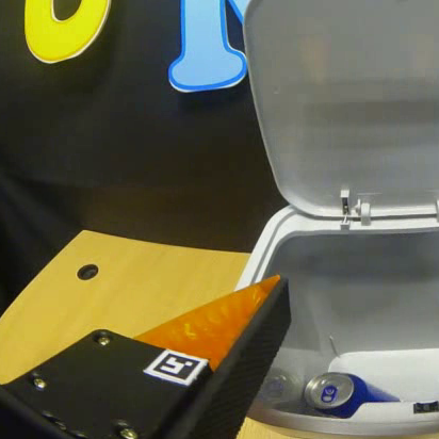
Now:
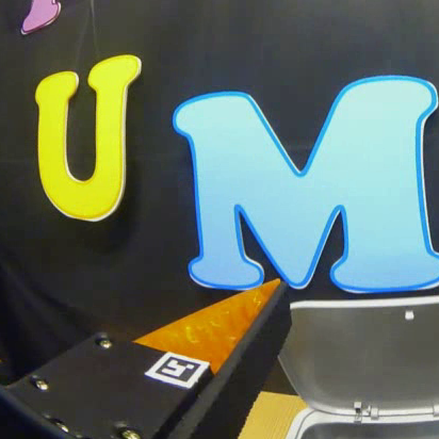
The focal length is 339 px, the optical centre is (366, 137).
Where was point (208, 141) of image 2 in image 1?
out of view
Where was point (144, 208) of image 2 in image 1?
[126, 31]
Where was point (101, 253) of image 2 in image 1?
[81, 95]
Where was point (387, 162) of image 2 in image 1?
out of view
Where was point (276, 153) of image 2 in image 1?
out of view
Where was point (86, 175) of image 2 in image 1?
[71, 12]
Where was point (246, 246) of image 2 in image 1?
[230, 33]
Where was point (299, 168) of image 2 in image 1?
out of view
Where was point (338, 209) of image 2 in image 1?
out of view
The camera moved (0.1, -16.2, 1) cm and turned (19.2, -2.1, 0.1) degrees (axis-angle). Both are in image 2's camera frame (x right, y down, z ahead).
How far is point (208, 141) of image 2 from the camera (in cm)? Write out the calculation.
In image 1: out of view, so can't triangulate
Depth by eye ≈ 40.4 cm
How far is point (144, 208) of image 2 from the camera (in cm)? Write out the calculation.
In image 1: (126, 31)
Lens distortion: too large to triangulate
Depth by eye ≈ 41.5 cm
